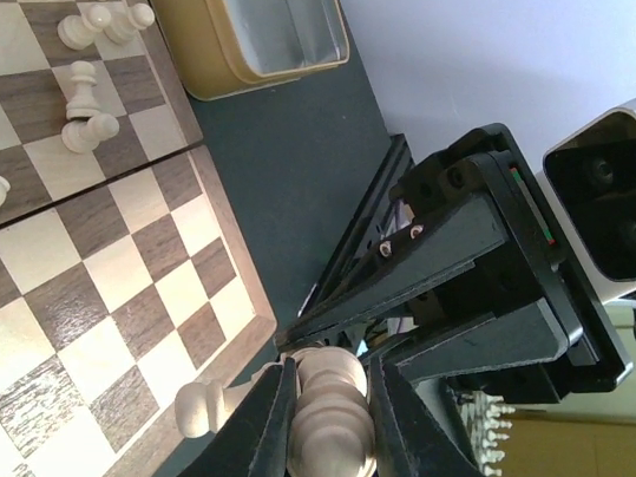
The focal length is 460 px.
> What's the z-distance of the point at (128,268) from the camera?
Estimated at 0.243 meters.
> What's the z-distance of the point at (552,201) from the camera?
Estimated at 0.169 meters.
> What's the z-distance of the point at (571,301) from the camera?
Estimated at 0.159 meters.
